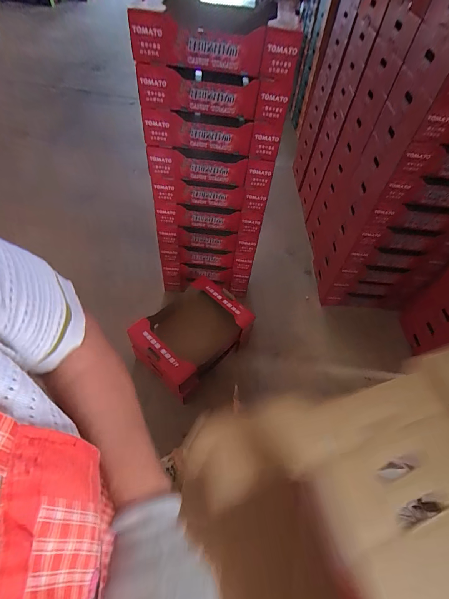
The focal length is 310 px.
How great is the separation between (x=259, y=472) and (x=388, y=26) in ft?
5.249

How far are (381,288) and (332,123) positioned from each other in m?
1.003

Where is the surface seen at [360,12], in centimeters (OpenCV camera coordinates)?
(61.5, -130.1, 138.4)

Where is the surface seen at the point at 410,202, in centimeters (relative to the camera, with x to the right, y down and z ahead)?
(61.8, -32.3, 101.7)

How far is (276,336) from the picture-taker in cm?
162.9

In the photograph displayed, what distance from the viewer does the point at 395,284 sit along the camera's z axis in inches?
52.72

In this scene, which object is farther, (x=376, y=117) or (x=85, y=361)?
(x=376, y=117)

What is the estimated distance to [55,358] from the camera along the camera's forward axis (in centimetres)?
26.9

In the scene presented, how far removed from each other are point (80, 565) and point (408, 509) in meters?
0.390

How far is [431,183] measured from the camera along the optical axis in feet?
3.143

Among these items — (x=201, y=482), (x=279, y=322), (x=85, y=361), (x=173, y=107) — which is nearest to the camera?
(x=85, y=361)

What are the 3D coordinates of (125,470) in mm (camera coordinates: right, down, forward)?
(-81, 141, 252)

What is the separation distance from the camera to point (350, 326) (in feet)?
4.869

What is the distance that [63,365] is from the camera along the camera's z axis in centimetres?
28.1

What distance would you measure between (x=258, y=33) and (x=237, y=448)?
870 millimetres

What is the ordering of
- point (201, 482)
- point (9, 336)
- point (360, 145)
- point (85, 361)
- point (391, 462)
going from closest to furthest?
point (9, 336) < point (85, 361) < point (201, 482) < point (391, 462) < point (360, 145)

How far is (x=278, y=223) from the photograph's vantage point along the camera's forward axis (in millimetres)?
1684

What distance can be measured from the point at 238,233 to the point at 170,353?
0.523 m

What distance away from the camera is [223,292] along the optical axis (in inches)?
50.02

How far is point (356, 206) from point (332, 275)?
0.318 meters

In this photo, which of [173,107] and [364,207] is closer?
[173,107]

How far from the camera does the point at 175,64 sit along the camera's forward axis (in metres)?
0.712

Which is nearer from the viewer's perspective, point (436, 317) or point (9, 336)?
point (9, 336)
